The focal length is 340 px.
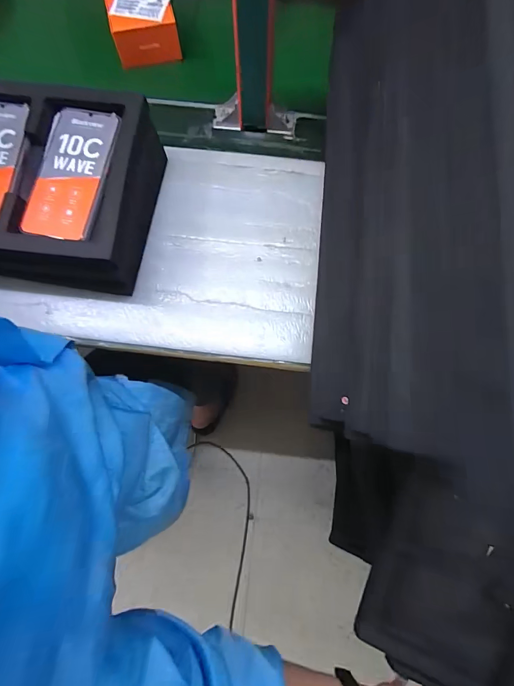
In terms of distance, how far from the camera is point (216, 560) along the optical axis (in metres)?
0.942

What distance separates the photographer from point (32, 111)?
0.432 m

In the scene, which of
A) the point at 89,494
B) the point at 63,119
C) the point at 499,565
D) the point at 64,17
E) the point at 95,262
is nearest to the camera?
the point at 89,494

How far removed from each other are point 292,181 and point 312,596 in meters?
1.076

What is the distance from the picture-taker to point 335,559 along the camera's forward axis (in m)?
1.025

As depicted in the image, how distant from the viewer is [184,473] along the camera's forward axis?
2.232 feet

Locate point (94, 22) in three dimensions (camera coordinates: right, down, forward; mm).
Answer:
(-408, -806, 858)

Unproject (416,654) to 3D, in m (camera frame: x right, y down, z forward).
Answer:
(0.218, 0.422, 0.472)

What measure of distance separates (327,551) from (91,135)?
113.8 centimetres

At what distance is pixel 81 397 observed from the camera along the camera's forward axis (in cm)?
39.2

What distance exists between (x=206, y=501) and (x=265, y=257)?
833mm

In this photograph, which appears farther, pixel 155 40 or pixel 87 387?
pixel 155 40

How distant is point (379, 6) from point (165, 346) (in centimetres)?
43.5

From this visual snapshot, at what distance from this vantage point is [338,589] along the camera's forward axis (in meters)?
0.993

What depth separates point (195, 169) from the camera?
0.511 metres

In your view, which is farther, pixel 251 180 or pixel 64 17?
pixel 64 17

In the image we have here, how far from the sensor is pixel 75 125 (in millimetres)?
426

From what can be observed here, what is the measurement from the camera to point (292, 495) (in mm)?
1079

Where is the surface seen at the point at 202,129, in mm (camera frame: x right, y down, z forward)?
(-84, -330, 527)

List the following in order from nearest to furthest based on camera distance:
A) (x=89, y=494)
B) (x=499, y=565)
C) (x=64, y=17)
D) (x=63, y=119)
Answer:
(x=89, y=494)
(x=63, y=119)
(x=499, y=565)
(x=64, y=17)

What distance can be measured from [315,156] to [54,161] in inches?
13.69

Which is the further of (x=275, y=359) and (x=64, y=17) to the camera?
(x=64, y=17)

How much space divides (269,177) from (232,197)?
0.207 feet
